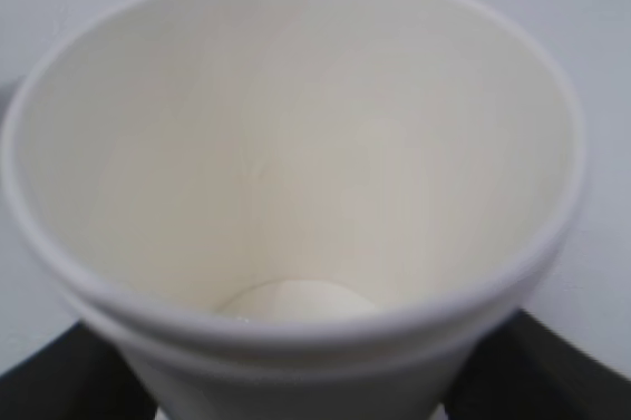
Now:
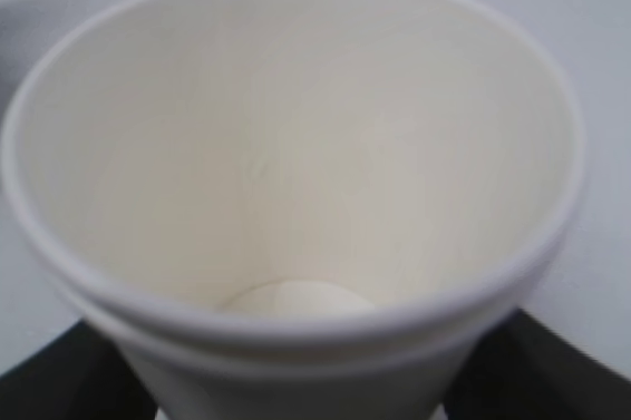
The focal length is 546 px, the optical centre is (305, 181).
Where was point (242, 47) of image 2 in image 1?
[232, 49]
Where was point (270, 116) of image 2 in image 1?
[261, 117]
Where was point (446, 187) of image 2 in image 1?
[436, 184]
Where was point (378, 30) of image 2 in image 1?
[366, 31]
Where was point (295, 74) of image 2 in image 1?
[285, 75]
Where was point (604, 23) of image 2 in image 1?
[590, 19]
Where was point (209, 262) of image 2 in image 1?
[203, 263]
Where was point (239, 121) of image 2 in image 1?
[230, 123]
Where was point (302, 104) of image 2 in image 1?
[293, 105]
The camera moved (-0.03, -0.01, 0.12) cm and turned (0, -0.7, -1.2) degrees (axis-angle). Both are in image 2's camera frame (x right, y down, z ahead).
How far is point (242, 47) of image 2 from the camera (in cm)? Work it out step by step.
Same point in image 1: (232, 49)
Lens distortion: small
Without the rotation = (232, 49) rotated by (0, 0.7, 1.2) degrees = (242, 48)
Disparity in y = 48 − 47 = 1 px, too small to triangulate
Depth by eye ≈ 11.0 cm
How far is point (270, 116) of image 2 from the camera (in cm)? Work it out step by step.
Same point in image 1: (261, 117)
Lens distortion: small
Without the rotation = (261, 117) rotated by (0, 0.7, 1.2) degrees = (269, 116)
Disparity in x = 269 − 270 = -1 px, too small to triangulate
Depth by eye ≈ 12.0 cm
